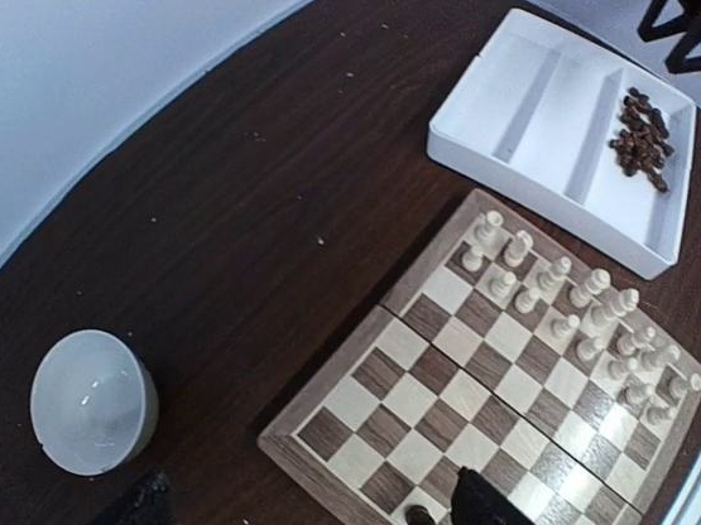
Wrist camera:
Input: With respect to the TCP, which is closer, the board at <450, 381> or the white bowl at <92, 398>?
Output: The board.
Input: State the lateral offset of the pale cream chessmen at <598, 280> with respect to the gripper tips.
Output: Right by 0.210 metres.
Input: How deep is the pale cream chessmen at <598, 280> relative to the fingertips, in the gripper's pointing direction?
Output: ~0.178 metres.
